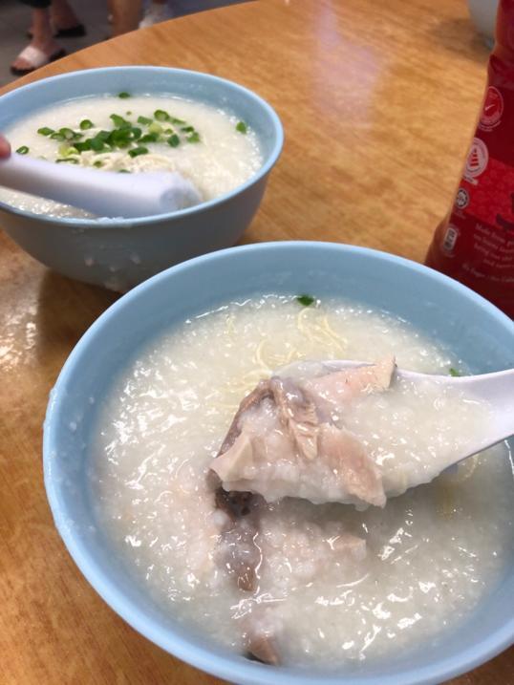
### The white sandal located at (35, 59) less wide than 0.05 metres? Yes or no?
No.

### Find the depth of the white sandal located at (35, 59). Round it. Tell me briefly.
That's 3.2 metres.

